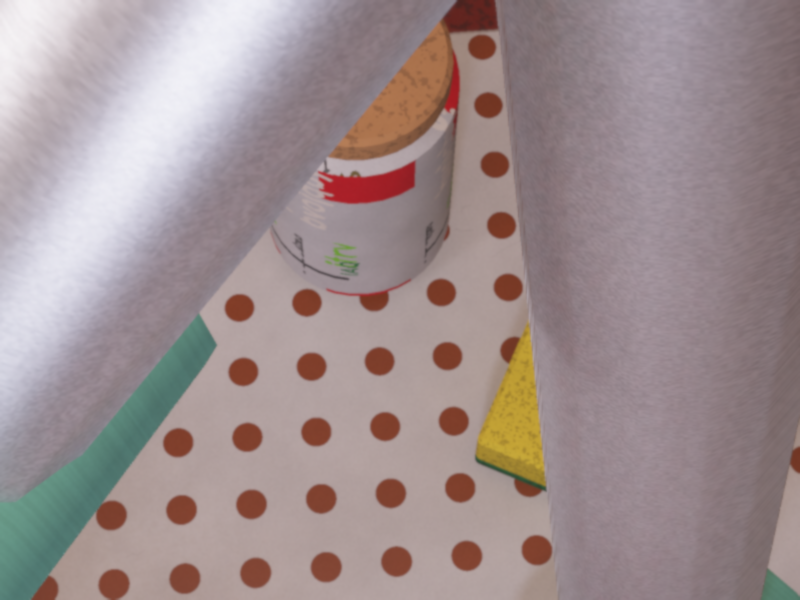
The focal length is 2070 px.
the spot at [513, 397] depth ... 78.2 cm
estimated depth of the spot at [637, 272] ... 31.1 cm
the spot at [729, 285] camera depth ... 31.4 cm
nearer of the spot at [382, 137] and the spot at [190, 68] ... the spot at [190, 68]
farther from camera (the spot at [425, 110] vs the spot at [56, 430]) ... the spot at [425, 110]
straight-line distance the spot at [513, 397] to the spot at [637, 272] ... 47.2 cm
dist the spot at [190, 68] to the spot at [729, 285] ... 12.3 cm
